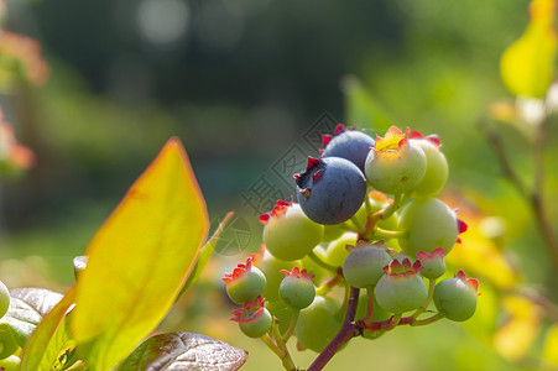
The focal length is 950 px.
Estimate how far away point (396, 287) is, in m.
0.171
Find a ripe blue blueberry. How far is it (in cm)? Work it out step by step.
Position in the image: (330, 189)
Endpoints: (298, 200), (364, 178)
Apparent size = sqrt((364 - 298)^2 + (200 - 178)^2) = 70 px
Actual size: about 1.3 cm
Depth = focal length * actual size / apparent size = 950 * 1.3 / 70 = 17.6 cm
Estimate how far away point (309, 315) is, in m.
0.195
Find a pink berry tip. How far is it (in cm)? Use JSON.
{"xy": [402, 267], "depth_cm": 17.5}
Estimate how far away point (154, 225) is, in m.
0.149
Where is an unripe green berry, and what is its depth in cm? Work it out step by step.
Position in the image: (395, 163)
Endpoints: (391, 193), (399, 129)
Apparent size = sqrt((399 - 391)^2 + (193 - 129)^2) = 64 px
Actual size: about 1.2 cm
Depth = focal length * actual size / apparent size = 950 * 1.2 / 64 = 17.8 cm
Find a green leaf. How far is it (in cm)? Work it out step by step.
Position in the image: (207, 252)
Endpoints: (180, 296), (231, 212)
Apparent size = sqrt((231 - 180)^2 + (296 - 212)^2) = 98 px
Actual size: about 1.9 cm
Depth = focal length * actual size / apparent size = 950 * 1.9 / 98 = 18.4 cm
